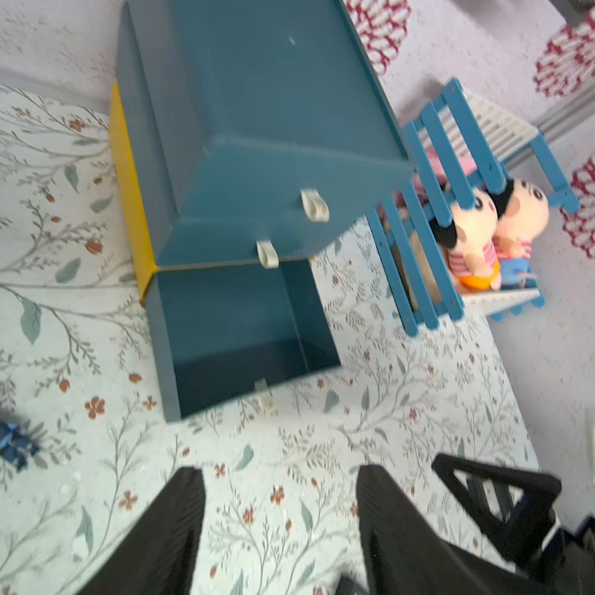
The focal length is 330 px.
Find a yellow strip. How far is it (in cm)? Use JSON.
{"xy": [138, 234], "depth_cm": 31.8}
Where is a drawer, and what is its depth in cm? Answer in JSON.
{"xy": [240, 333], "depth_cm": 38.2}
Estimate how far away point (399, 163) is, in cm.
26.1
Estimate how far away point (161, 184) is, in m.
0.242
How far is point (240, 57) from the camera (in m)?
0.210
